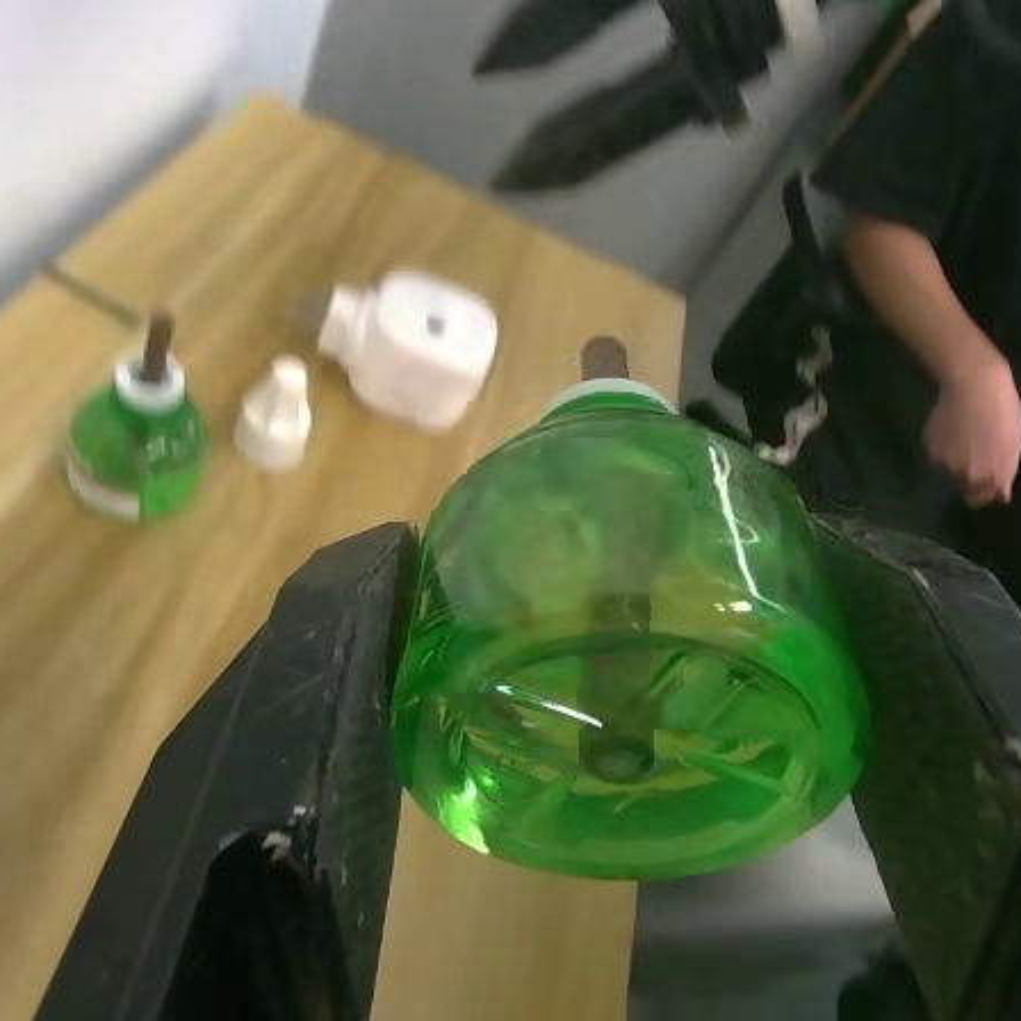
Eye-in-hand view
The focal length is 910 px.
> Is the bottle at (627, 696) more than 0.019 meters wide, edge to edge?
Yes.
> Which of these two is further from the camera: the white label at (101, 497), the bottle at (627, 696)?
white label
